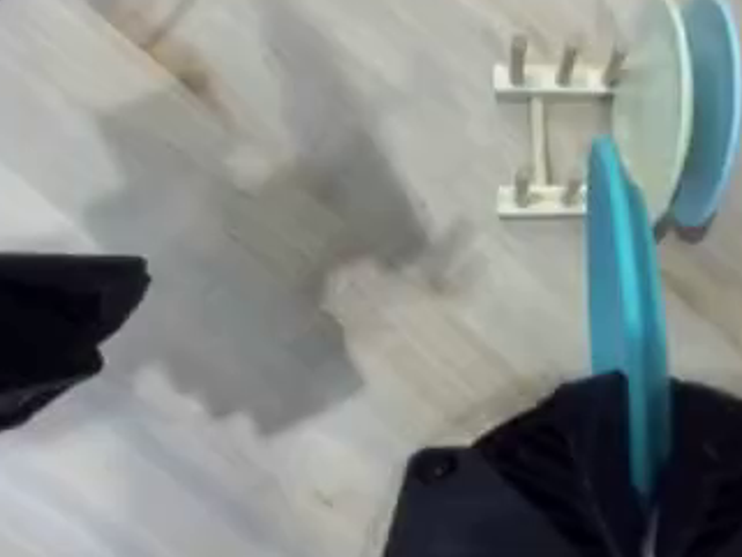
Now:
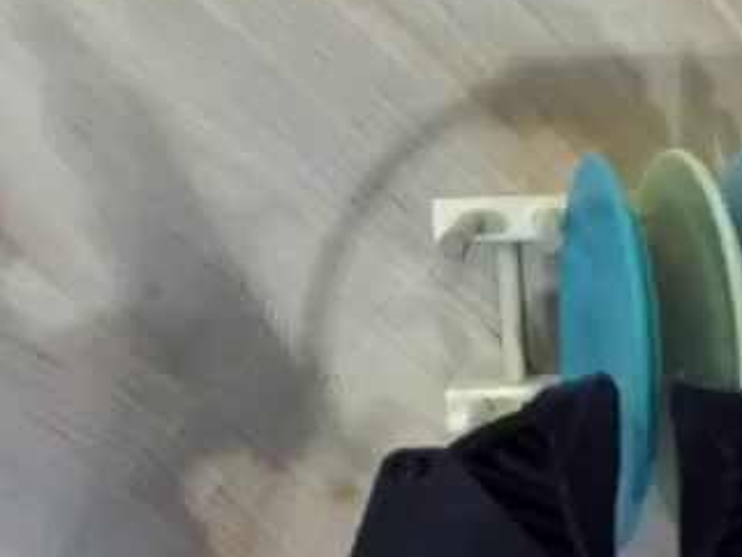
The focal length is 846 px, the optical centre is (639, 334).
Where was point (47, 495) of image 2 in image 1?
[236, 291]
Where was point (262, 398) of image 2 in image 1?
[383, 219]
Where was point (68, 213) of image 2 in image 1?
[266, 101]
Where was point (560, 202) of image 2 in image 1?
[572, 71]
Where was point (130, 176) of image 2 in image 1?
[307, 78]
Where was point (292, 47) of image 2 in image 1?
[407, 1]
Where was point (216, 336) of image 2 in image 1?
[355, 177]
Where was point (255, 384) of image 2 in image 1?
[379, 209]
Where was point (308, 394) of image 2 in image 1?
[414, 215]
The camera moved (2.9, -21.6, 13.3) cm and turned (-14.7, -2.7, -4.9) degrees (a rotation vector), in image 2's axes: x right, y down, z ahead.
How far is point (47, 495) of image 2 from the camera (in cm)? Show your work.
Same point in image 1: (236, 291)
Lens distortion: small
Without the rotation = (236, 291) rotated by (14.7, 2.7, 4.9) degrees = (279, 35)
Parallax in y = 35 - 495 = -460 px
Pixels from centre = 35 - 334 = -299 px
Depth = (focal length × move down - pixels from centre × move ahead) / parallax = (846 × (-21.6) - (-299) × 13.3) / (-460) = (-18273.6 - (-3976.7)) / (-460) = -14296.9 / (-460) = 31.1 cm
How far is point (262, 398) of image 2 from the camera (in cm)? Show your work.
Same point in image 1: (383, 219)
Lens distortion: small
Without the rotation = (383, 219) rotated by (14.7, 2.7, 4.9) degrees = (430, -34)
Parallax in y = -34 - 398 = -432 px
Pixels from centre = -34 - 334 = -368 px
Depth = (focal length × move down - pixels from centre × move ahead) / parallax = (846 × (-21.6) - (-368) × 13.3) / (-432) = (-18273.6 - (-4894.4)) / (-432) = -13379.2 / (-432) = 31.0 cm
